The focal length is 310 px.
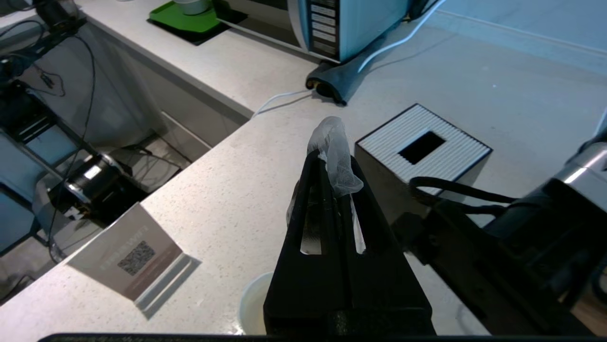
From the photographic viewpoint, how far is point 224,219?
21.83 inches

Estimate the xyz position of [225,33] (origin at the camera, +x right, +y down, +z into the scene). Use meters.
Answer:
(-0.246, -0.440, 0.973)

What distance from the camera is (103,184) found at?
1.206 m

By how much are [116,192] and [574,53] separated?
157.6 cm

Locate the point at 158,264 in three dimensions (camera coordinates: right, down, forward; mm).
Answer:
(-228, 142, 479)

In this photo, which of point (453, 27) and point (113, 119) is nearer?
point (453, 27)

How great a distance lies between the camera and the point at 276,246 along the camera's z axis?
1.685 feet

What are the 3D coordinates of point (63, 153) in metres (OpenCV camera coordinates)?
(-0.998, -0.083, 1.269)

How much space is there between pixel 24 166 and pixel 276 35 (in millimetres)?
1429

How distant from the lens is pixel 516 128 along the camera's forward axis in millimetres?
628

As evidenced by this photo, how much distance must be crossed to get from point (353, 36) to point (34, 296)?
79.6 centimetres

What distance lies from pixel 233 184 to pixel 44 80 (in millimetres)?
1151

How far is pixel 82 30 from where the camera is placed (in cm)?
125.6

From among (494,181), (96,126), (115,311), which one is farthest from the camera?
(96,126)

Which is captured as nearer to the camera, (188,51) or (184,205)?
(184,205)

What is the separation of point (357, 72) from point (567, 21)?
0.491 m

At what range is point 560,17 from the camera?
0.709m

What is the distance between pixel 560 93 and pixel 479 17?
293 millimetres

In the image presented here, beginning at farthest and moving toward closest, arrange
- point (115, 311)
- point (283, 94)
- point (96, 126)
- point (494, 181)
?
point (96, 126) → point (283, 94) → point (494, 181) → point (115, 311)

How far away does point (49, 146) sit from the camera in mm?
1212

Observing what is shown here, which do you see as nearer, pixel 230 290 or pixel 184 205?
pixel 230 290

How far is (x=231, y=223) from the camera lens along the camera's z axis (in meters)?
0.549

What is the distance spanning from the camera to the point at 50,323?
1.529 feet
